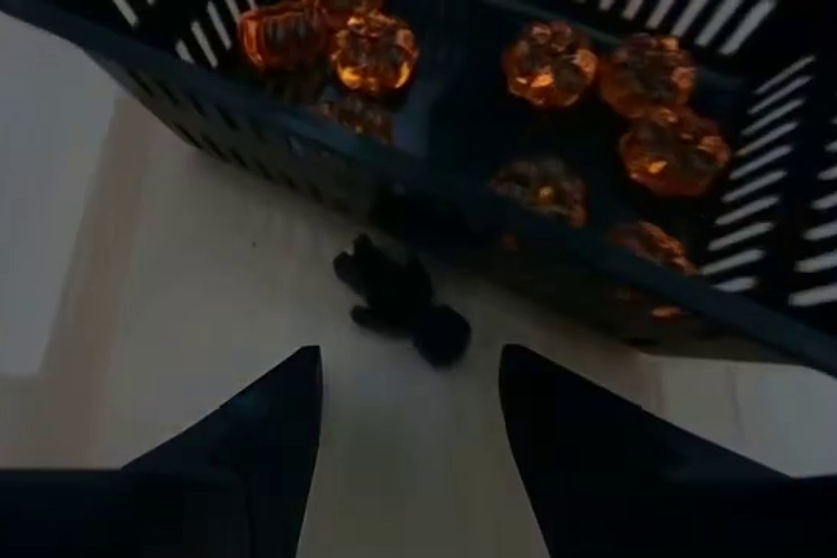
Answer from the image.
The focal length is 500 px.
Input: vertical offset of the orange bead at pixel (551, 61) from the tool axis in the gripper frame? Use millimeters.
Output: It's 64 mm up.
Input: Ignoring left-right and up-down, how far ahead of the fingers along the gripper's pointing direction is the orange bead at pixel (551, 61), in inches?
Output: 1.9 in from the fingertips.
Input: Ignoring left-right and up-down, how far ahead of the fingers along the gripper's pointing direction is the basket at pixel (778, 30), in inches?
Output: 1.6 in from the fingertips.
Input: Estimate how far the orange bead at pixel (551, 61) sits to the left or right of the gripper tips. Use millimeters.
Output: Probably 39 mm to the right.
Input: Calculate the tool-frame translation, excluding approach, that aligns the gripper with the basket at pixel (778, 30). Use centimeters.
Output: The gripper should go 9.2 cm to the right and 7.1 cm up.
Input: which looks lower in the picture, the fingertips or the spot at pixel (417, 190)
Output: The fingertips are lower in the picture.
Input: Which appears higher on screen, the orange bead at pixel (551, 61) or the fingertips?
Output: In the photo, the orange bead at pixel (551, 61) appears higher than the fingertips.
